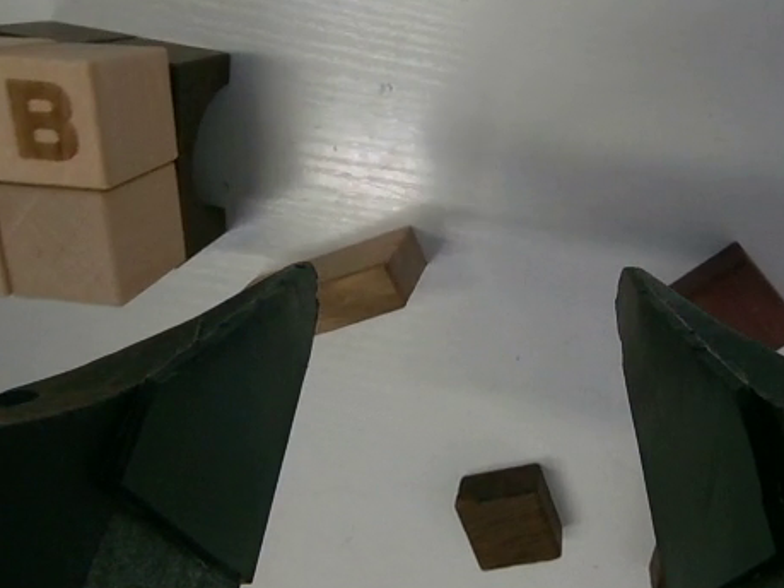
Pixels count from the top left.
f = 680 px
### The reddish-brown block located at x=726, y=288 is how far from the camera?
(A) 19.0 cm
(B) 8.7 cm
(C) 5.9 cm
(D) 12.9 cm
A

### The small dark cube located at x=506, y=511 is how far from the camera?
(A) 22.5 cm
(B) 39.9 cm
A

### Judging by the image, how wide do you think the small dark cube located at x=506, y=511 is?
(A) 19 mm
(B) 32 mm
B

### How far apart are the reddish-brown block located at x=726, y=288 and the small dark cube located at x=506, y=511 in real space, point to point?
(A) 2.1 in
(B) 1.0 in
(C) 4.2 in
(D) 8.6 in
C

